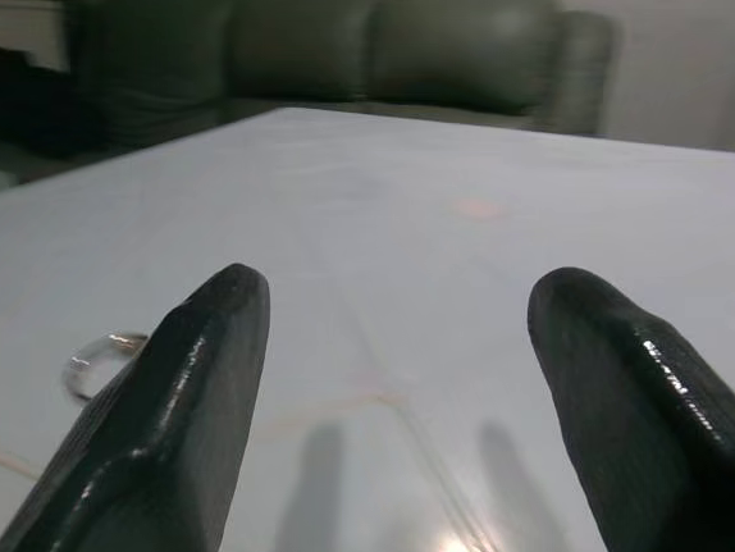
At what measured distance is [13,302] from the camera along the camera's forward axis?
0.287m

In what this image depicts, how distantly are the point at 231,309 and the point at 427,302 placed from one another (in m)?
0.238

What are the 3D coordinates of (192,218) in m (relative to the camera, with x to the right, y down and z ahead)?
(-0.140, -0.046, 0.416)

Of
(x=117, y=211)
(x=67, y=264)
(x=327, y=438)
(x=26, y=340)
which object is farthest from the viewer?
(x=117, y=211)

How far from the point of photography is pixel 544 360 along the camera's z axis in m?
0.102

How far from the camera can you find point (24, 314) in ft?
0.906

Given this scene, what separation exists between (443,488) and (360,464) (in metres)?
0.031

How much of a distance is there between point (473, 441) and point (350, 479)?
0.172 feet

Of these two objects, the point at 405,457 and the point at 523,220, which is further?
the point at 523,220

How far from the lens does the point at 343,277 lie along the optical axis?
33.4cm

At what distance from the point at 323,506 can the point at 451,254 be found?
231 mm

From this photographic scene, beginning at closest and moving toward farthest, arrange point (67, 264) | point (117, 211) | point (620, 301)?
point (620, 301) < point (67, 264) < point (117, 211)

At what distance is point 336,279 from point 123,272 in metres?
0.134

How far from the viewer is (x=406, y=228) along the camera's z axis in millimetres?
417

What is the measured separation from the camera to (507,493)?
0.612 ft

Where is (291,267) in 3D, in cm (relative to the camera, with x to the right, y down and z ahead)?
(-5.0, -0.6, 34.4)

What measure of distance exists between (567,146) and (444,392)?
2.308 ft

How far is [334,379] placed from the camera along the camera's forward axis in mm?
239

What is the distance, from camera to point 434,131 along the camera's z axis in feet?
2.722

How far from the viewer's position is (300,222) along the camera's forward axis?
1.372 feet

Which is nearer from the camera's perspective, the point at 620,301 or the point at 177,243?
the point at 620,301

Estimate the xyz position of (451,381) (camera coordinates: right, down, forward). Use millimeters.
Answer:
(38, 48, 242)
